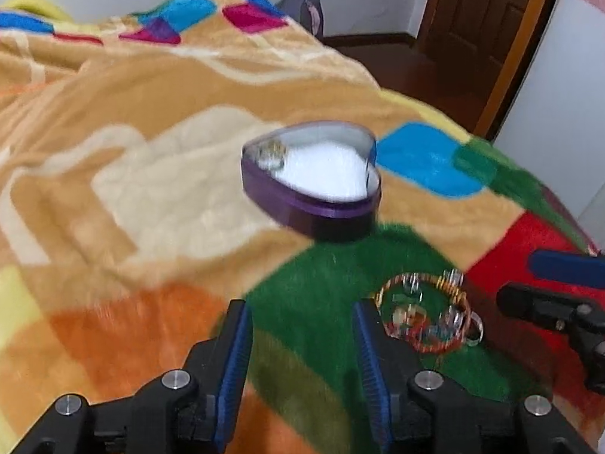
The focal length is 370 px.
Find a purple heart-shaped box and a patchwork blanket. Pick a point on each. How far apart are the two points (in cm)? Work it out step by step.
Purple heart-shaped box: at (318, 217), depth ≈ 22.2 cm
Patchwork blanket: at (82, 230), depth ≈ 21.5 cm
Offset in the image plane ≈ 15.8 cm
Depth offset = 22.2 − 21.5 = 0.7 cm
Straight-line distance = √(offset in the image plane² + depth offset²) = √(15.8² + 0.7²) = 15.8 cm
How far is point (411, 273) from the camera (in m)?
0.218
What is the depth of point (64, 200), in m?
0.223
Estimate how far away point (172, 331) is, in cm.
17.9
